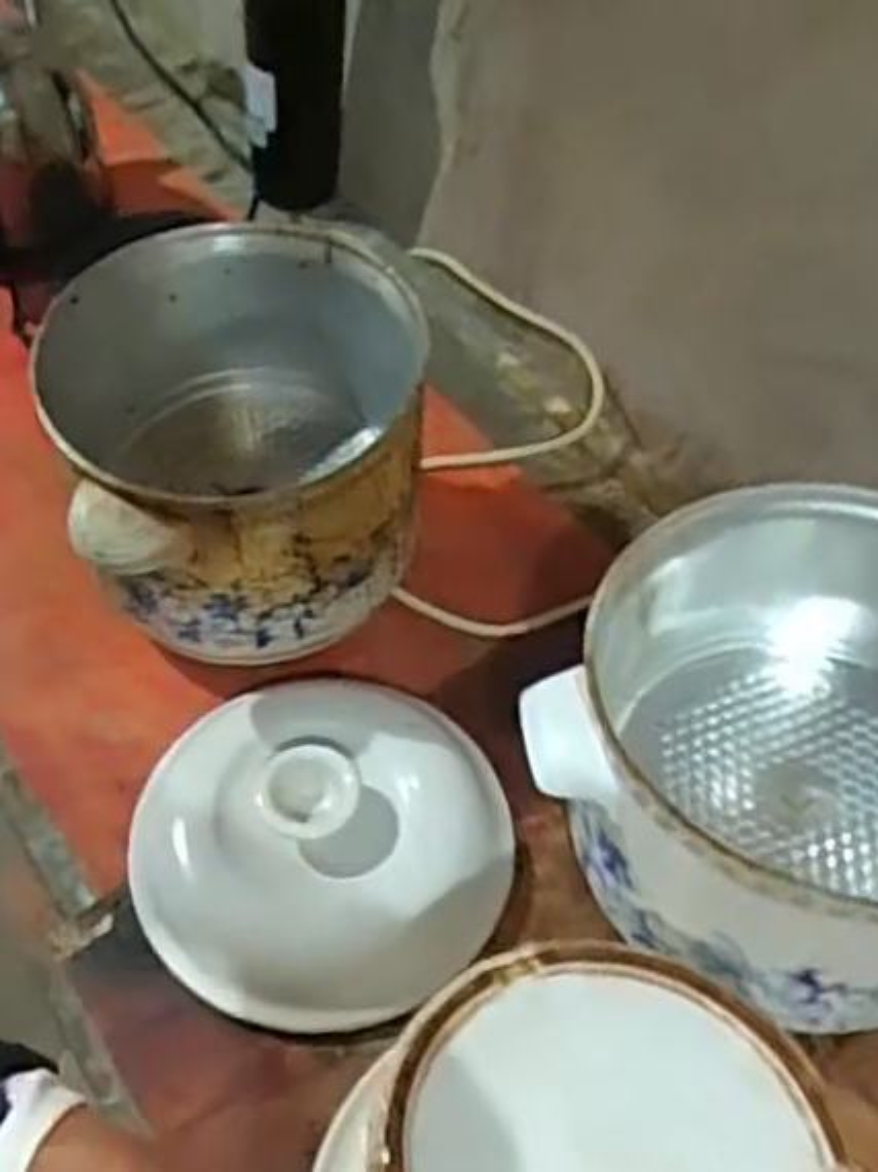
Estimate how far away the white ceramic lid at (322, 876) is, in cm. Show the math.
Edge pixels: (127, 854), (517, 854)
Actual span ≈ 21.8 cm
Span in pixels = 517 - 127 = 390 px
Focal length ≈ 1220 px
Depth = focal length * actual span / span in pixels = 1220 * 21.8 / 390 = 68.2 cm
